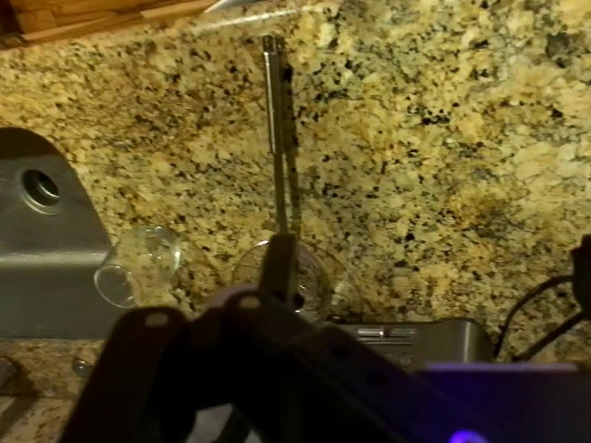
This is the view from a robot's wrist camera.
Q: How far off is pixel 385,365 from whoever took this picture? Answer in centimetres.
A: 8.8 cm
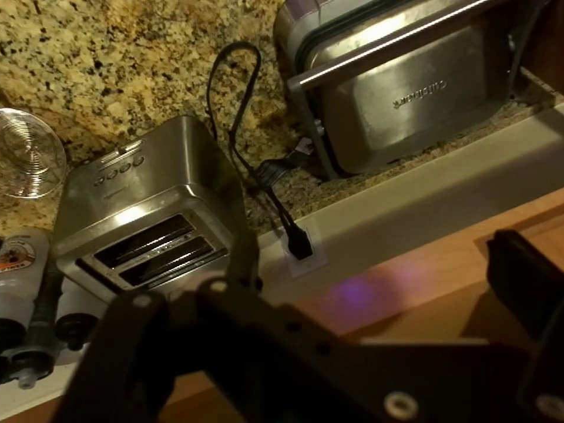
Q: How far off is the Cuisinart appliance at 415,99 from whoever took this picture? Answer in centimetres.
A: 60.4 cm
